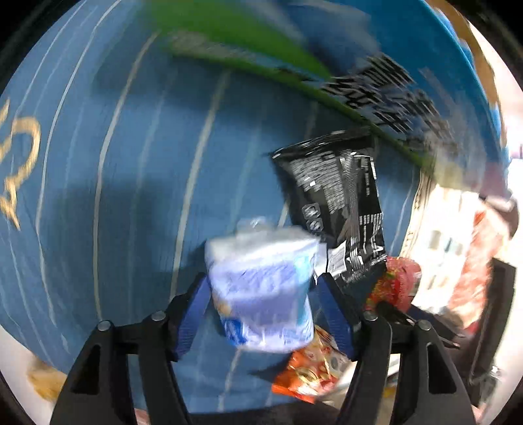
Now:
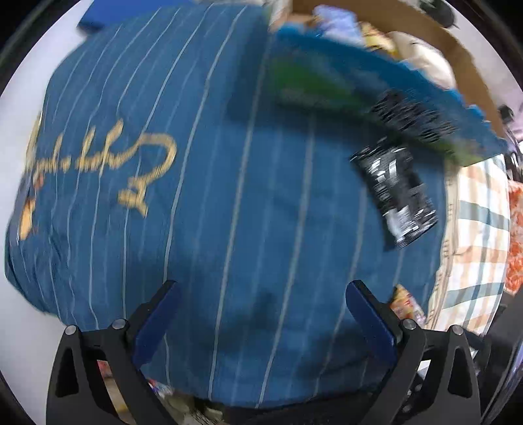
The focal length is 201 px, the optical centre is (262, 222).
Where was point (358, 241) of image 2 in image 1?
hidden
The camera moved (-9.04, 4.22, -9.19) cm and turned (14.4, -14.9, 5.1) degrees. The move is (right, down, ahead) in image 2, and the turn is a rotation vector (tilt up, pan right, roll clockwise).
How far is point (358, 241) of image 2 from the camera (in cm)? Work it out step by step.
In image 1: hidden, so can't triangulate
Depth by eye ≈ 19.4 cm
